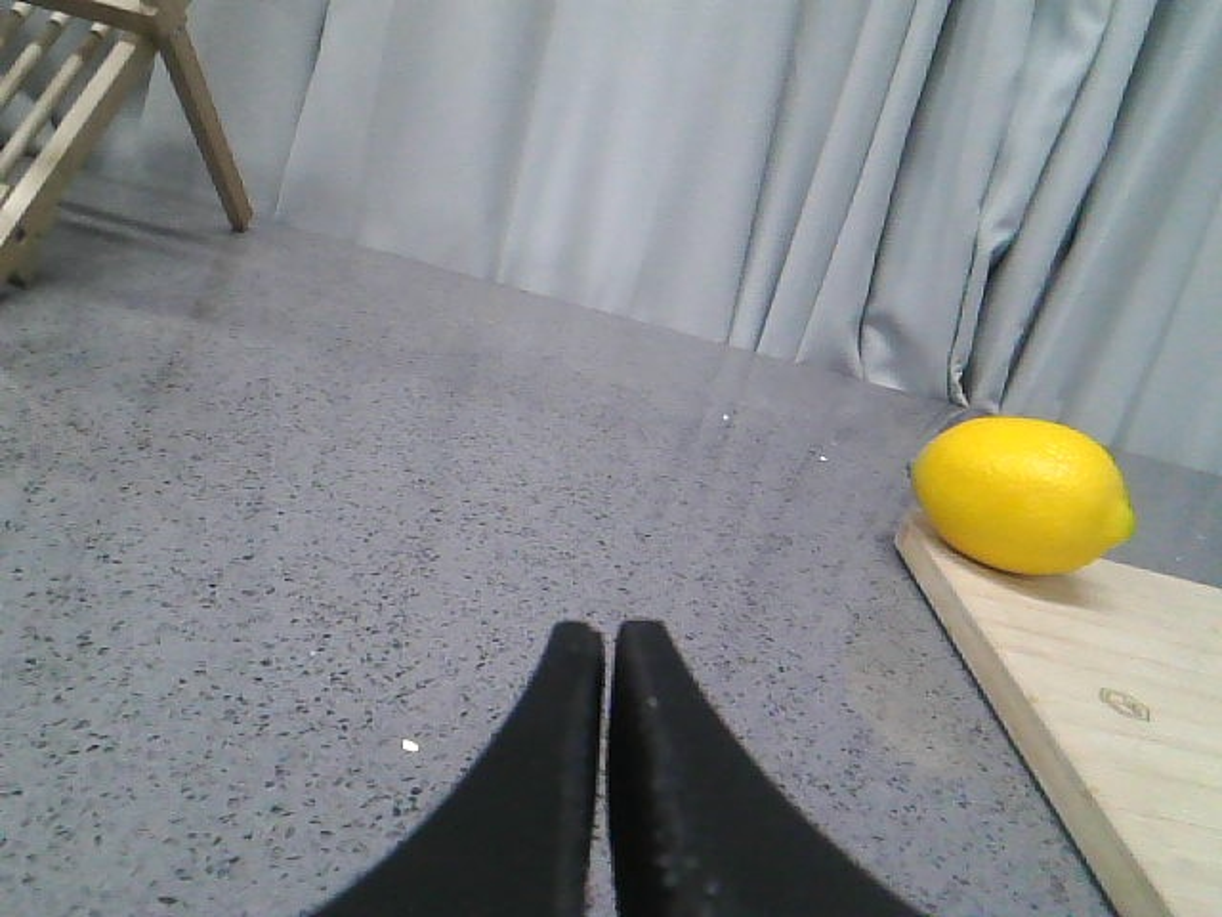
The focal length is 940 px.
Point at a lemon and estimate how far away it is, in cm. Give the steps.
Position in the image: (1022, 493)
Edges: (1018, 573), (1029, 418)
Apparent size = √((1029 - 1018)² + (573 - 418)²) = 155 px
Real size ≈ 6.6 cm
Distance = focal length × real size / apparent size = 940 × 6.6 / 155 = 40.0 cm
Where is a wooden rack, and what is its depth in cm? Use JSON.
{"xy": [96, 79], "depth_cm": 49.8}
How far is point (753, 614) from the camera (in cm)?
36.2
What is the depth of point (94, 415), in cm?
37.6
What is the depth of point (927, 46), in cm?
69.7
